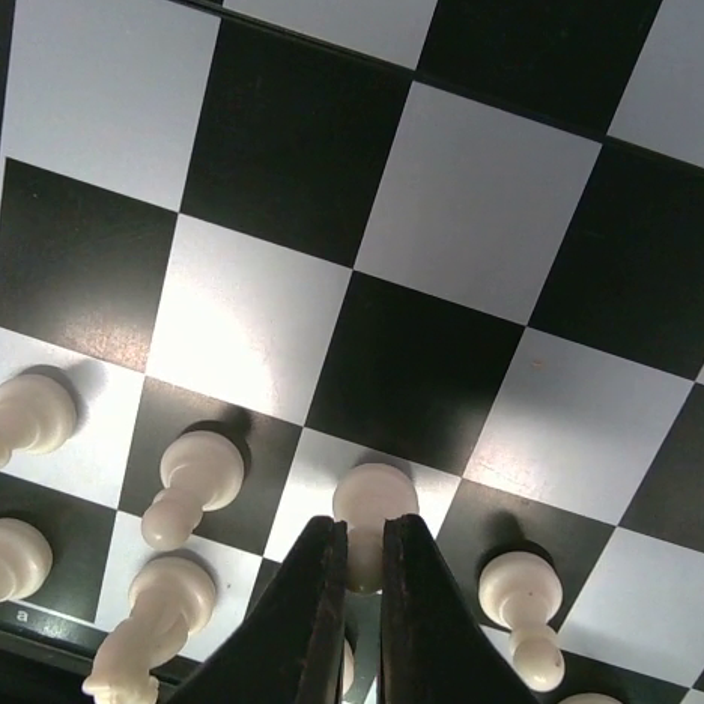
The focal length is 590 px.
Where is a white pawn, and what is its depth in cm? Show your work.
Position in the image: (519, 587)
Endpoints: (500, 557), (563, 672)
Size in pixels = √((563 − 500)² + (672 − 557)²) = 131 px
Real size ≈ 2.3 cm
Depth = focal length × real size ÷ size in pixels = 590 × 2.3 ÷ 131 = 10.4 cm
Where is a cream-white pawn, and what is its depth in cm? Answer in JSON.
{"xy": [32, 409], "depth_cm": 10.7}
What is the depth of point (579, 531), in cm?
11.3
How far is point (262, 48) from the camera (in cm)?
9.2
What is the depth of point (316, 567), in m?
0.07
